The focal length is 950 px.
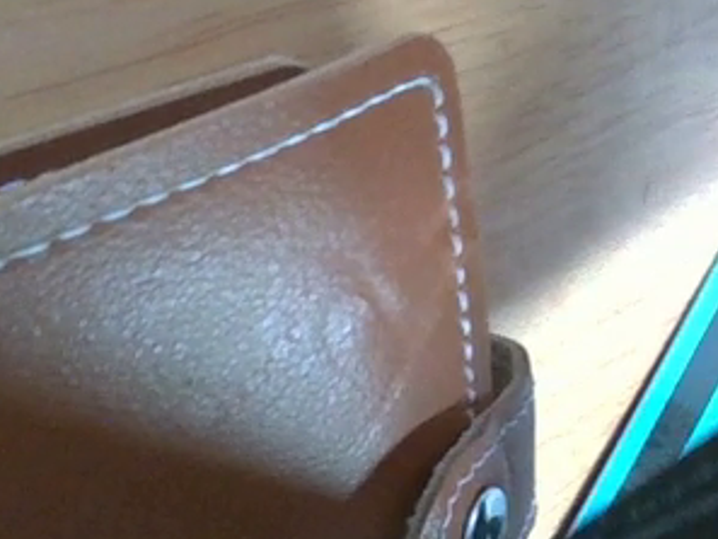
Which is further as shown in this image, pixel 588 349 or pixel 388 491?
pixel 588 349

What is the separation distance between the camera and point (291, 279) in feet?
0.26

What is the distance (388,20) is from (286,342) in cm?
3.5

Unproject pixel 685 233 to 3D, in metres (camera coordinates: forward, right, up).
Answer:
(0.143, 0.050, 0.006)

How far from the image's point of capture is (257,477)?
0.269ft

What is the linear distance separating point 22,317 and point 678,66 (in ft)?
0.31

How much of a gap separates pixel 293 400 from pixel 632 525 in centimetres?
3.7

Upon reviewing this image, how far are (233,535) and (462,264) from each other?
3.2cm

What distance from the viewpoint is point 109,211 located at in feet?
0.22

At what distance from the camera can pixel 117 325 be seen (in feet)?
0.23

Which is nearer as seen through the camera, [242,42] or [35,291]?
[35,291]

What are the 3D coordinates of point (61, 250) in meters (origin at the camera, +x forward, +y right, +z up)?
(0.066, -0.020, 0.001)

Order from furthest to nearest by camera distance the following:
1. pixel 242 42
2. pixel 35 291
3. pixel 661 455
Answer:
pixel 661 455, pixel 242 42, pixel 35 291

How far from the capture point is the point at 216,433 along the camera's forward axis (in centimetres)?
7.8

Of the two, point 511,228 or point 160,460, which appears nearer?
point 160,460

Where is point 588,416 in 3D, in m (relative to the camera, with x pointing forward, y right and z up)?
(0.143, 0.035, -0.023)

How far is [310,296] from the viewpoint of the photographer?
0.08m

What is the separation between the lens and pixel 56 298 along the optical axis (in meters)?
0.07

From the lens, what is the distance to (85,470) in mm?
72

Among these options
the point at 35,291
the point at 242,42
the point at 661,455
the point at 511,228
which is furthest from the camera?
the point at 661,455

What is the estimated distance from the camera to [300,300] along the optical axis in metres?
0.08

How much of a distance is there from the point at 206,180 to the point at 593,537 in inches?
2.16

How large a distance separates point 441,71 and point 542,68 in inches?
1.32
